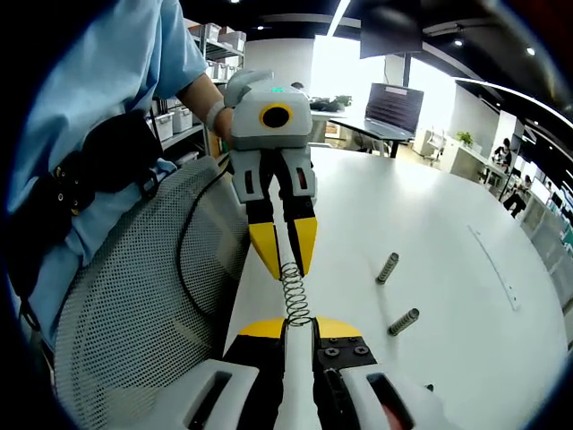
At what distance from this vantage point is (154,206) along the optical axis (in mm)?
189

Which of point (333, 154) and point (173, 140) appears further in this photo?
point (173, 140)

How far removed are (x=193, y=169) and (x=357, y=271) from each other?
11.60 inches

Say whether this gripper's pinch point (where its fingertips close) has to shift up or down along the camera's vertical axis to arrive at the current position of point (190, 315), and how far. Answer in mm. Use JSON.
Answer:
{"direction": "down", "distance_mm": 50}

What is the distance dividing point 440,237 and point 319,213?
0.289 m

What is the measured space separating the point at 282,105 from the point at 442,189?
2.289 feet

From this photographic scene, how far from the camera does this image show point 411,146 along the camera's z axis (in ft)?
11.582

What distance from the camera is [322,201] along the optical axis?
41.9 centimetres

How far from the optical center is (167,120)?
49.52 inches

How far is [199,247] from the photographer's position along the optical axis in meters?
0.245

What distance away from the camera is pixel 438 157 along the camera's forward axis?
283.6 centimetres

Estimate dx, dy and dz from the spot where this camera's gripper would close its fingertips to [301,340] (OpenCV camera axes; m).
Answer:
(0.003, 0.071, 0.071)

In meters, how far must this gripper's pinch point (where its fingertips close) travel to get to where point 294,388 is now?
0.113

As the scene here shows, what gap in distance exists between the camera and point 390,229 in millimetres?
354

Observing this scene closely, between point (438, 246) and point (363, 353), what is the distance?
374mm

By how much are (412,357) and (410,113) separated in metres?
0.913

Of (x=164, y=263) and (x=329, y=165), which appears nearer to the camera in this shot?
(x=164, y=263)

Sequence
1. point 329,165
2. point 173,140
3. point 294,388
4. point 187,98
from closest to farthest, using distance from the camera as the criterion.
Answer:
1. point 294,388
2. point 187,98
3. point 329,165
4. point 173,140

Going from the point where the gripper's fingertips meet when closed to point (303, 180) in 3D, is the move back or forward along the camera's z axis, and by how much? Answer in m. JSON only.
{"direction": "forward", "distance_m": 0.049}

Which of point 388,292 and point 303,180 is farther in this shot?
point 388,292

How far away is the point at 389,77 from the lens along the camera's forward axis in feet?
8.215

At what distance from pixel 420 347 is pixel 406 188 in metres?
0.467

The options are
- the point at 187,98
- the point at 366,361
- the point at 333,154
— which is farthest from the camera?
the point at 333,154

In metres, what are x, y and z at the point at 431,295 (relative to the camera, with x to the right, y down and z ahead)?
(0.220, 0.108, 0.236)

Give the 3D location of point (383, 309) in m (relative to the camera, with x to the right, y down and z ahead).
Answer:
(0.123, 0.113, 0.226)

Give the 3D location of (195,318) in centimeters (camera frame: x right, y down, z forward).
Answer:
(-12.9, 11.7, 20.1)

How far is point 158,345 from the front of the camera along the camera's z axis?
0.463ft
